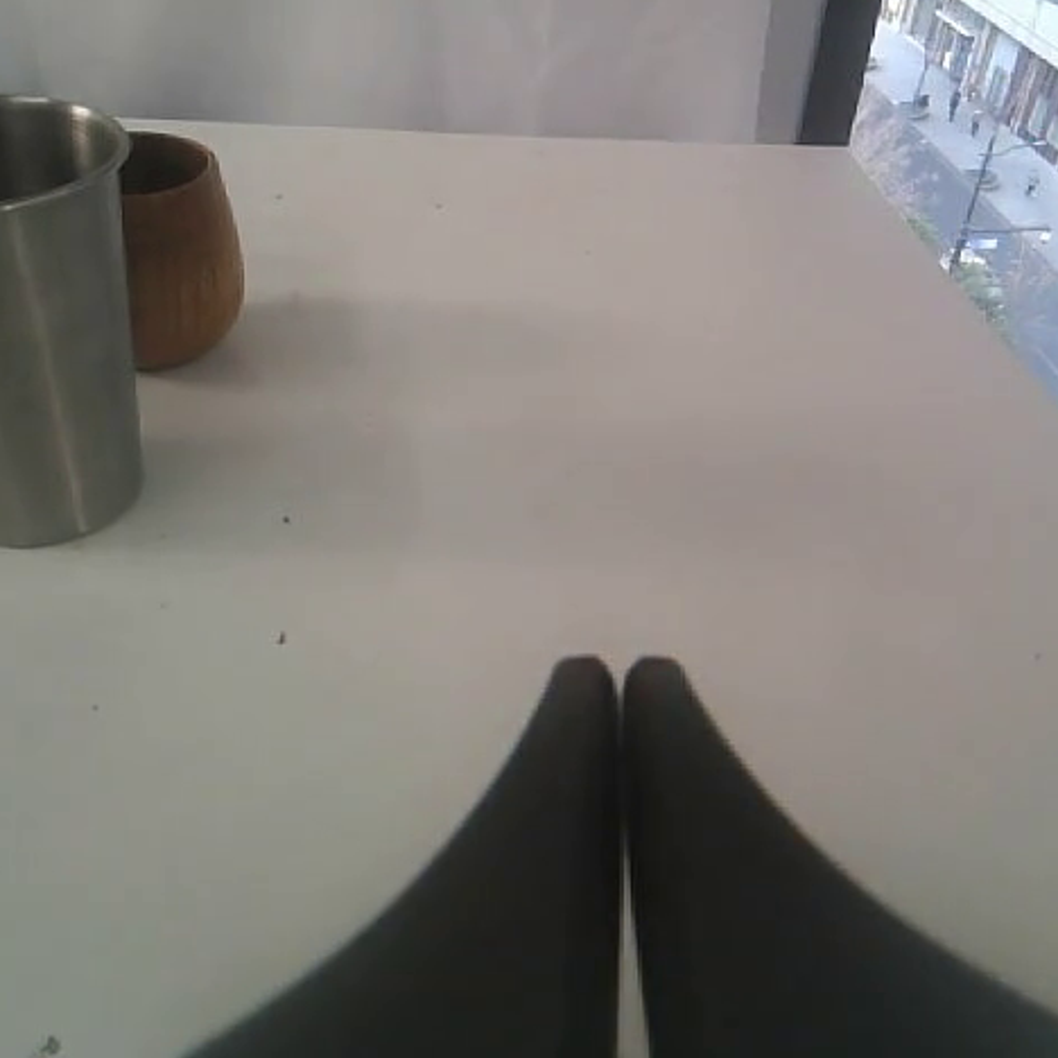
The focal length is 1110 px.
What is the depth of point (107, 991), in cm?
26.6
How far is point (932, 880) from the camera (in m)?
0.314
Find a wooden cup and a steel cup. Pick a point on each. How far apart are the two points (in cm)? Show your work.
Wooden cup: pixel (181, 247), depth ≈ 45.2 cm
Steel cup: pixel (10, 319), depth ≈ 33.3 cm
Offset across the image ≈ 4.6 cm
Depth offset = 45.2 − 33.3 = 11.9 cm
Total distance = √(offset across the image² + depth offset²) = √(4.6² + 11.9²) = 12.8 cm
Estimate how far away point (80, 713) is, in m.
0.333
